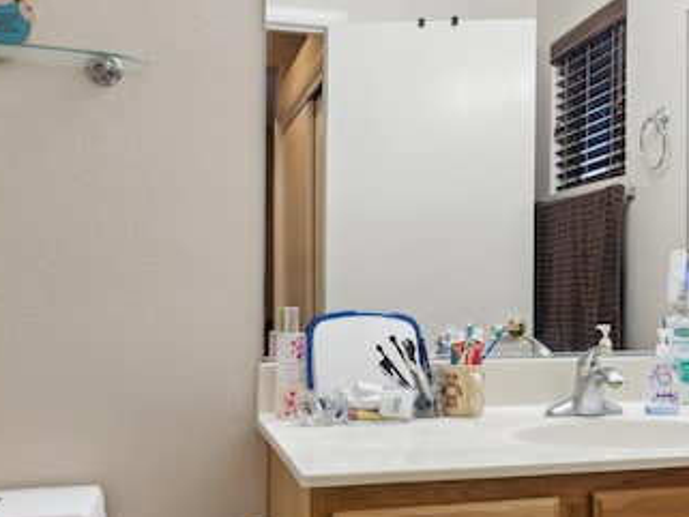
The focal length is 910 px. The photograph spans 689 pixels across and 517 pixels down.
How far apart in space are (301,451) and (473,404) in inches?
17.0

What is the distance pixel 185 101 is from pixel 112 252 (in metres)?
0.30

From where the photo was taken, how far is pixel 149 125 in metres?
1.69

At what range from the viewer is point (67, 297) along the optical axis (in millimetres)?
1654

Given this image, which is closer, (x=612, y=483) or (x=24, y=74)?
(x=612, y=483)

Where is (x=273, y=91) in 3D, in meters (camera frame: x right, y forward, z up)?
(-0.13, 1.73, 0.31)

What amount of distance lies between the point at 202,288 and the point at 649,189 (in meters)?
0.93

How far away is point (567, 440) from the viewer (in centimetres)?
162

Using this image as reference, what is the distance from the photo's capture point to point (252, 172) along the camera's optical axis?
1.72 meters

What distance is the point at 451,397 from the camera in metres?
1.65

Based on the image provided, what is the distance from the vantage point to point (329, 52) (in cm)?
175

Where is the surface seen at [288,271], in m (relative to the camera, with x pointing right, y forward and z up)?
(-0.10, 1.72, -0.02)

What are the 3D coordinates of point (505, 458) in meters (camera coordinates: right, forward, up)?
(0.23, 1.26, -0.28)

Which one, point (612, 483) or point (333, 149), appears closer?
point (612, 483)

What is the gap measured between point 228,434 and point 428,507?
596 mm

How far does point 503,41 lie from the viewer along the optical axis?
1819 mm

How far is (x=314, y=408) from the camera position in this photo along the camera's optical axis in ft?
5.31

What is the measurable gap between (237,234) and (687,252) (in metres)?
0.94

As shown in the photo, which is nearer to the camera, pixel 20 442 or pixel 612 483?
pixel 612 483

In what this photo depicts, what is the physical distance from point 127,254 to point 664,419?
3.34 feet

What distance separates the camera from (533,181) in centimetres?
181
